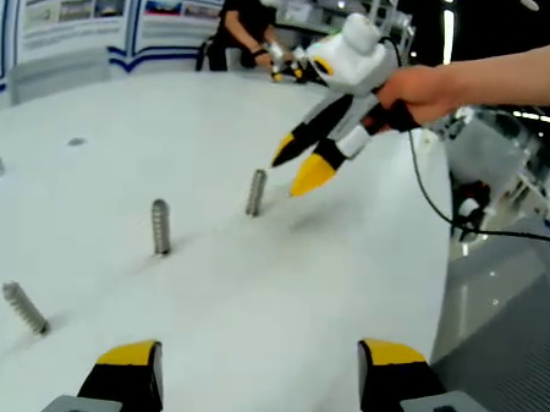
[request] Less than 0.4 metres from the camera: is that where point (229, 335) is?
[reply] yes
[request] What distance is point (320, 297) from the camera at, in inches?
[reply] 9 inches
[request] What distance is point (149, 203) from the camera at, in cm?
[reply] 28 centimetres
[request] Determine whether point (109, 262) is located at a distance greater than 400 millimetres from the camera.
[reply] no
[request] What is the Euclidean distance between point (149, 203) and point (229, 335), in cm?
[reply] 18 centimetres
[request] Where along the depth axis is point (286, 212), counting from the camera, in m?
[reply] 0.33 metres
